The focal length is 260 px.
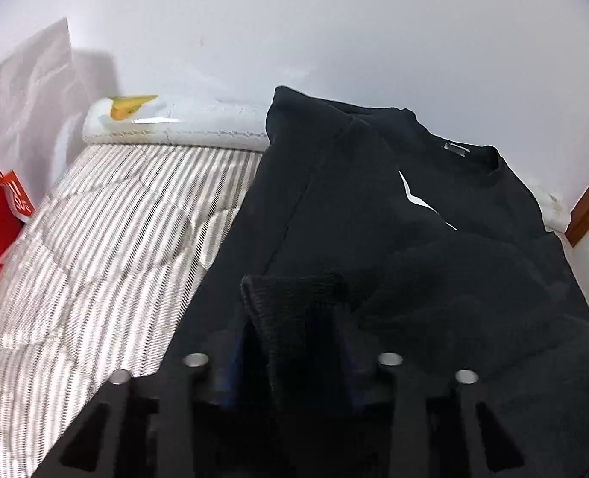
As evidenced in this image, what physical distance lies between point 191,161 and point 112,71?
0.724ft

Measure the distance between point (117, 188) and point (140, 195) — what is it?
29mm

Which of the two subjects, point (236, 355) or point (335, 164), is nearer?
point (236, 355)

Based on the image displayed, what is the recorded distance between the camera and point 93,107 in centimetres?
21.4

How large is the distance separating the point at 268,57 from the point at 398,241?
258 millimetres

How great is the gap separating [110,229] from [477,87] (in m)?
0.458

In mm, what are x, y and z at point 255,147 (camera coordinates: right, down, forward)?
(-39, -93, 253)

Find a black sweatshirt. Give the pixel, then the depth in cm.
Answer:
[361, 203], 17.2 cm

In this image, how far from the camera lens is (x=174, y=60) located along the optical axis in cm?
25.2

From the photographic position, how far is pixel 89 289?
13.6cm

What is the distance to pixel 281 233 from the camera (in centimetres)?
15.9

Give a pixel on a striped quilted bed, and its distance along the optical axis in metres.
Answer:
(104, 224), 0.169 metres

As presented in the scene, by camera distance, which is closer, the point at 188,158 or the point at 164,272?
the point at 164,272

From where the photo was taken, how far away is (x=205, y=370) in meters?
0.070

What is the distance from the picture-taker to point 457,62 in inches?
9.41

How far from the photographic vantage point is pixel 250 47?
24.9 cm

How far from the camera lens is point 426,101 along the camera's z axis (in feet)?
0.946

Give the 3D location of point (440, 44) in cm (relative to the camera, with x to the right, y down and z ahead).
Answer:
(18.3, -24.6, 22.6)

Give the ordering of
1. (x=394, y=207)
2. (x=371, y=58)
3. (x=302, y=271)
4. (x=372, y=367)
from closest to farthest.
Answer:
(x=372, y=367)
(x=302, y=271)
(x=394, y=207)
(x=371, y=58)
